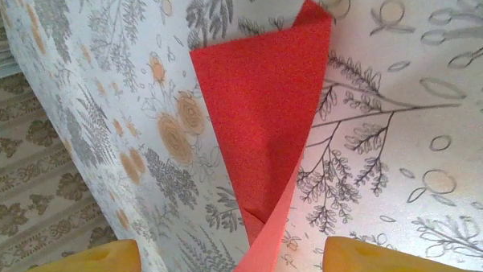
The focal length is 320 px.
right of the claw: the paper at (266, 126)? Return a boolean. -> True
What depth would a depth sensor at the camera report for the paper at (266, 126)? Round it. Say it as you would aloud. -> Fifteen centimetres.
